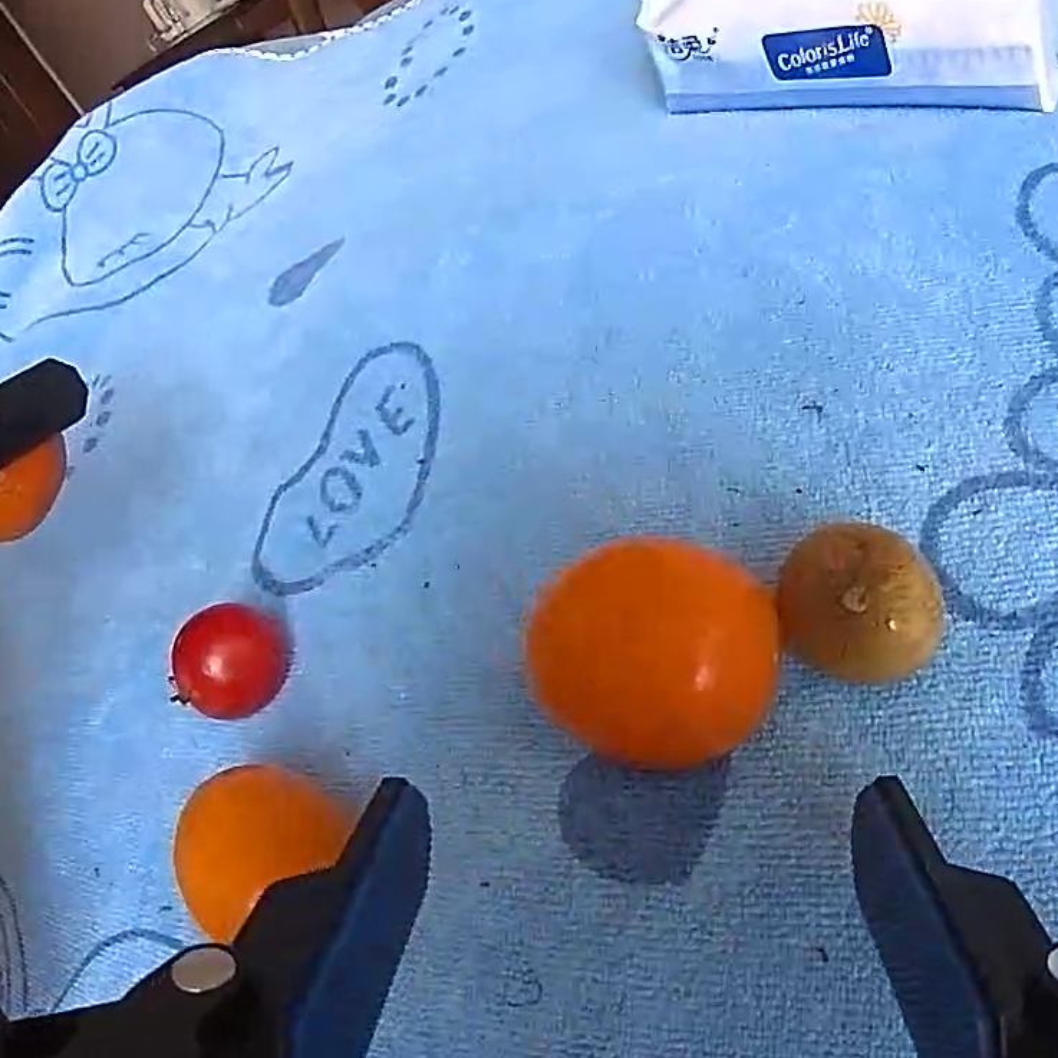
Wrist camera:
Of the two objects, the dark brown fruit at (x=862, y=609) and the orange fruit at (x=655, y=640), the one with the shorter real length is the dark brown fruit.
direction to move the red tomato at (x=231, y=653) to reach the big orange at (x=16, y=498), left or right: left
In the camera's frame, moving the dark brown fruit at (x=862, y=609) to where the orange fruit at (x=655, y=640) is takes 0.031 meters to the left, 0.005 meters down and 0.000 meters forward.
